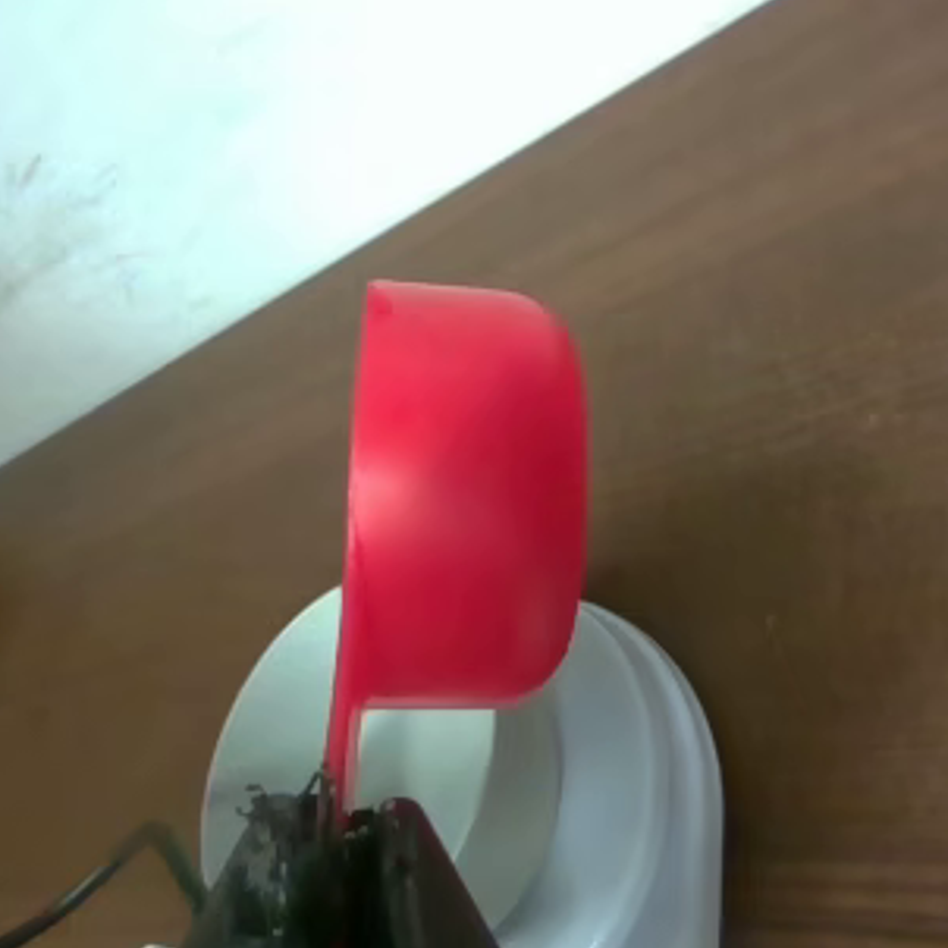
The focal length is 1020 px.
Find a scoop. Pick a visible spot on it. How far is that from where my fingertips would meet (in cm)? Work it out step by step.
Where the fingertips would meet: at (356, 850), depth ≈ 9.5 cm
Scoop: at (463, 585), depth ≈ 10.5 cm
Forward = object depth - fingertip depth = 10.5 - 9.5 = 1.0 cm
Right of the fingertips ≈ 1.1 cm
Down from the fingertips ≈ -2.4 cm
Total distance = sqrt(forward^2 + right^2 + down^2) = sqrt(1.0^2 + 1.1^2 + (-2.4)^2) = 2.8 cm
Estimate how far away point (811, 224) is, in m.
0.384
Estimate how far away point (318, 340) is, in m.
0.622
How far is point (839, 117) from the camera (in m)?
0.400
